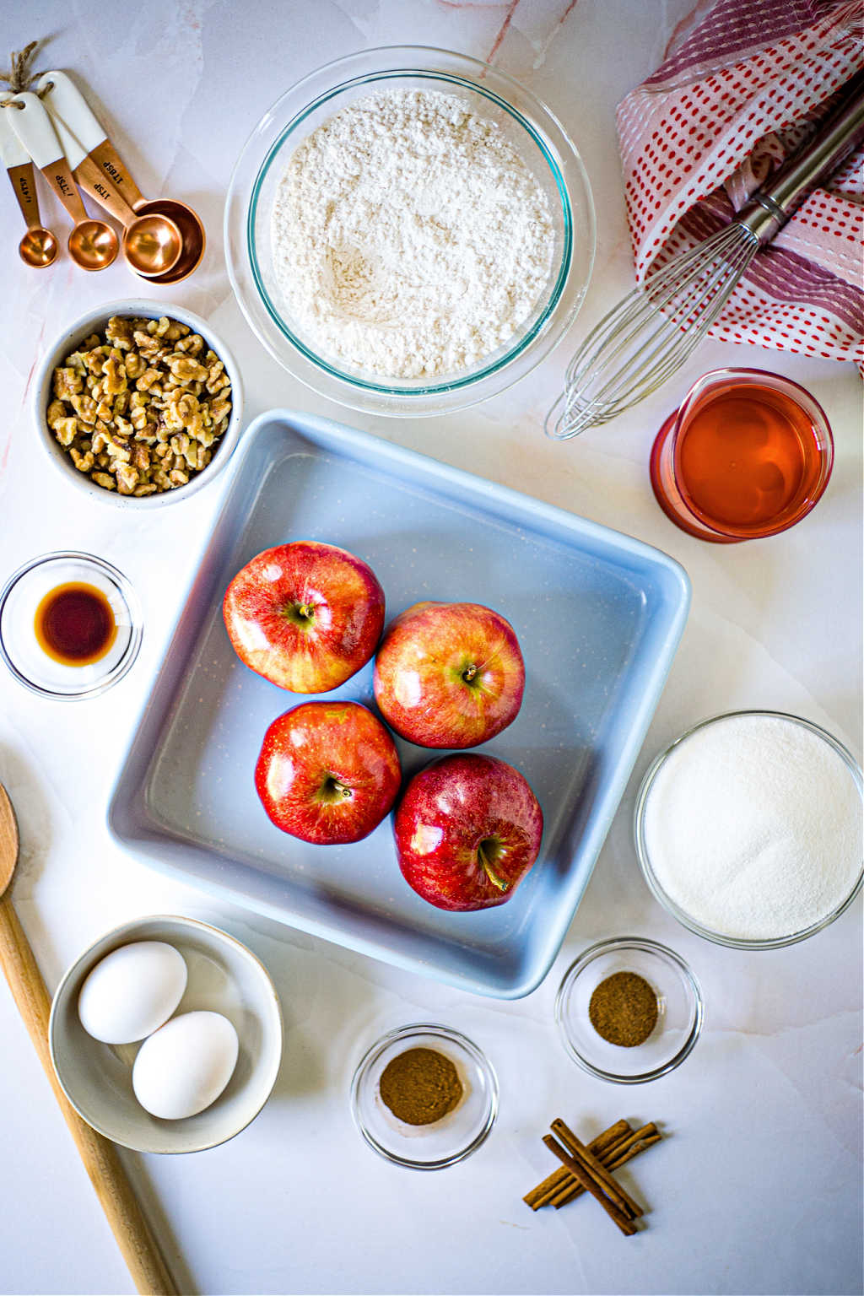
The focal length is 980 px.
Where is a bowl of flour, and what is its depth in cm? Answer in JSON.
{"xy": [409, 231], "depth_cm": 49.5}
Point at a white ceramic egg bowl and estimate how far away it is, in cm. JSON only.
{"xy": [208, 990], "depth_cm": 55.6}
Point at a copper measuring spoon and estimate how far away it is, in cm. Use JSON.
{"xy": [120, 175], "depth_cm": 53.2}
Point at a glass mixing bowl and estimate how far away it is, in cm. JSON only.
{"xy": [488, 105], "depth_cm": 51.8}
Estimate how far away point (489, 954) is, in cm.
53.4
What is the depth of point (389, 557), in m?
0.527
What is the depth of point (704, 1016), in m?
0.564
